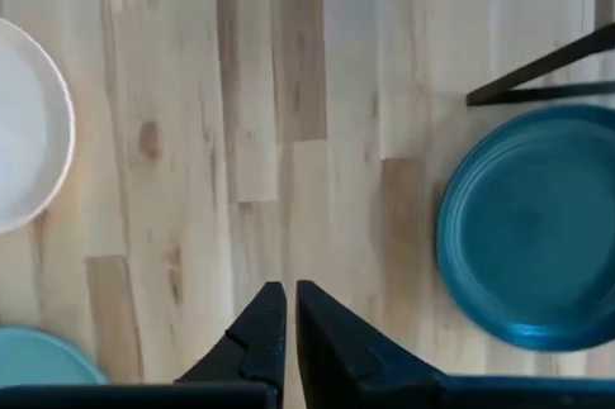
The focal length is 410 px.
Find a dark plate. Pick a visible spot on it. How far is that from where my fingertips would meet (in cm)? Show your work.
Where the fingertips would meet: at (290, 298), depth ≈ 10.9 cm
Dark plate: at (543, 215), depth ≈ 34.4 cm
Forward = object depth − fingertip depth = 34.4 − 10.9 = 23.5 cm
Right of the fingertips ≈ 23.7 cm
Down from the fingertips ≈ -2.9 cm
Total distance = √(forward² + right² + down²) = √(23.5² + 23.7² + (-2.9)²) = 33.5 cm
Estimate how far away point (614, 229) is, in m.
0.34
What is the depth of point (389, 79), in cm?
34.1
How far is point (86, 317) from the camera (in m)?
0.38
